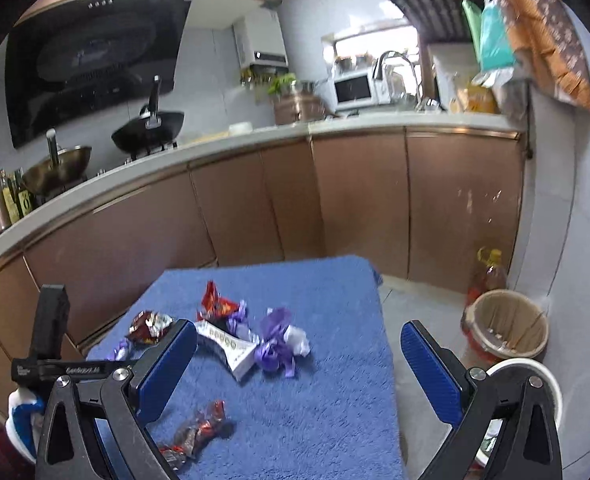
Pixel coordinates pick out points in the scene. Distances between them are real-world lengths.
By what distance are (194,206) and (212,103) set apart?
2.912ft

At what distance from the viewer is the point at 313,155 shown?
1095mm

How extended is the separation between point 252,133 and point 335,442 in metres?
0.900

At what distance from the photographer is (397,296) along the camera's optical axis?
1056 millimetres

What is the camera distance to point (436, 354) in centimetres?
7.5

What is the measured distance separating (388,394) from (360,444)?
0.244 ft

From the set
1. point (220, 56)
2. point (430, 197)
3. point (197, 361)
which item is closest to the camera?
point (197, 361)

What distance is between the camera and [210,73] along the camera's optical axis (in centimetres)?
116.0

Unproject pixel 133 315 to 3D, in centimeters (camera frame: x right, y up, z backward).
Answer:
(-40.1, -18.0, -48.7)

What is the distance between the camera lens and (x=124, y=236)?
22.19 inches

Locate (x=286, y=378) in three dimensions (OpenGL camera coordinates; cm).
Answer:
(-1.3, -18.8, -29.4)

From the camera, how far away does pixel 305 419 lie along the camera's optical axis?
0.758 feet

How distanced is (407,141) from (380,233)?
1.380 ft

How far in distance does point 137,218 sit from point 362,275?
609 mm

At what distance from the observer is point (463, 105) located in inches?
35.27

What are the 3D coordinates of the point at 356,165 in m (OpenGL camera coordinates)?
(0.258, 0.317, -0.972)

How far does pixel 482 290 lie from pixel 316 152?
90.5 centimetres

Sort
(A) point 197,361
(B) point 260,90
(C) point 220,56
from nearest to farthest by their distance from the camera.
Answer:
1. (A) point 197,361
2. (C) point 220,56
3. (B) point 260,90

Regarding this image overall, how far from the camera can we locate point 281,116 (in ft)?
4.565

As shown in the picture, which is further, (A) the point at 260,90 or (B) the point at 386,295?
(A) the point at 260,90

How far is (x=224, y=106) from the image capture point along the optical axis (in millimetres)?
1292

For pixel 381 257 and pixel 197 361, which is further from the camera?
pixel 381 257

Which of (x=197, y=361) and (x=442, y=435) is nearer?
(x=197, y=361)
